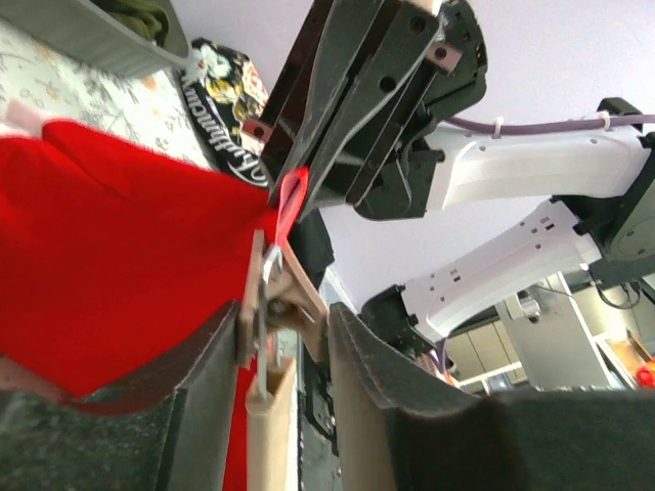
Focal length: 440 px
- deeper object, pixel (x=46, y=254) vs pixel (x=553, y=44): Pixel (x=553, y=44).
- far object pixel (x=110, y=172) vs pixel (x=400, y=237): Pixel (x=400, y=237).
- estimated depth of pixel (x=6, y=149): 7in.
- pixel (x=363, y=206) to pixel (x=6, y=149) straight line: 9in.
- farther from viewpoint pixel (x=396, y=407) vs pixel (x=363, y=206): Pixel (x=363, y=206).
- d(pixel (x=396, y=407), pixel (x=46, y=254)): 7in.
